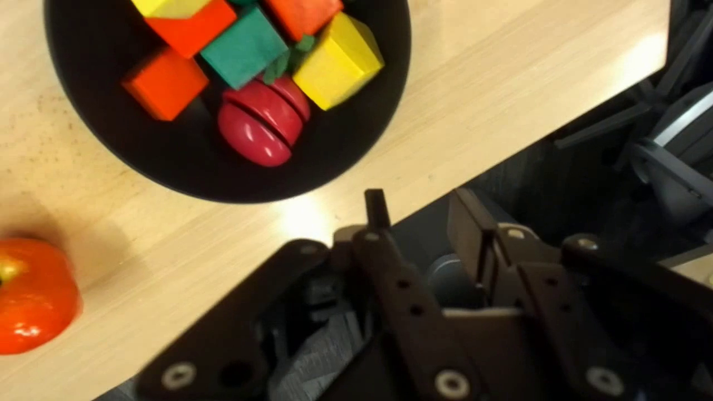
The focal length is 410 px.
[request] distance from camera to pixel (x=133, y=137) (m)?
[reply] 0.219 meters
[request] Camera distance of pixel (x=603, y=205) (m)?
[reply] 1.834 meters
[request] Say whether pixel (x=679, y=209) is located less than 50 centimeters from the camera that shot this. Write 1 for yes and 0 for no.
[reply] 0
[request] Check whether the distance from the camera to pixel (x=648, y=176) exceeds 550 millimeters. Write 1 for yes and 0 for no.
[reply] 1
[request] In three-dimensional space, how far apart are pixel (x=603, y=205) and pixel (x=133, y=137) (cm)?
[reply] 202.5 centimeters
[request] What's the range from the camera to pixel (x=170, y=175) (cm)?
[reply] 22.6 centimeters
